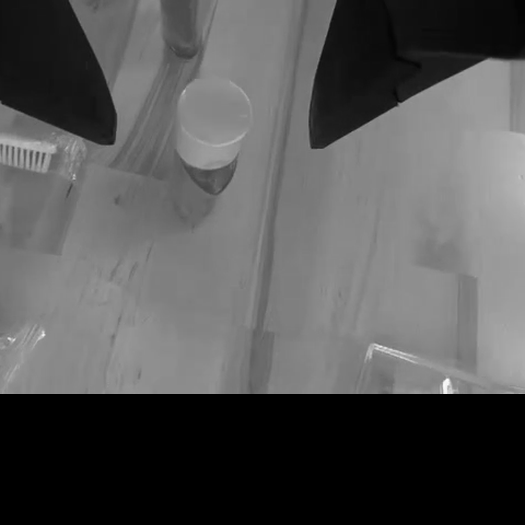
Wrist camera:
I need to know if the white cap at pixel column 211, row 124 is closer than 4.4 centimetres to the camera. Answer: No.
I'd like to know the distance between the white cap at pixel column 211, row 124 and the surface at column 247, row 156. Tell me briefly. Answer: Approximately 9.4 centimetres.
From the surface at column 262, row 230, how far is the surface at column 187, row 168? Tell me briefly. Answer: My estimate is 7.3 centimetres.
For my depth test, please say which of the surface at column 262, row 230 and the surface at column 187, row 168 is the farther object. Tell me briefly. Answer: The surface at column 262, row 230, by depth.
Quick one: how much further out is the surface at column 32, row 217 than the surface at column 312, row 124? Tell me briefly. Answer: Just about 6.1 centimetres.
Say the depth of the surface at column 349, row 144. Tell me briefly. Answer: It's roughly 20.7 centimetres from the lens.
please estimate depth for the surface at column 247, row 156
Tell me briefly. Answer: Roughly 19.5 centimetres.
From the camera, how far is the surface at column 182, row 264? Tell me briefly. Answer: 17.5 centimetres from the camera.
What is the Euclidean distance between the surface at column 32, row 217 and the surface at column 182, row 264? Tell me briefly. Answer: Just about 7.7 centimetres.
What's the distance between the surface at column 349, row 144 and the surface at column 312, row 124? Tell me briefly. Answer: Around 10.7 centimetres.
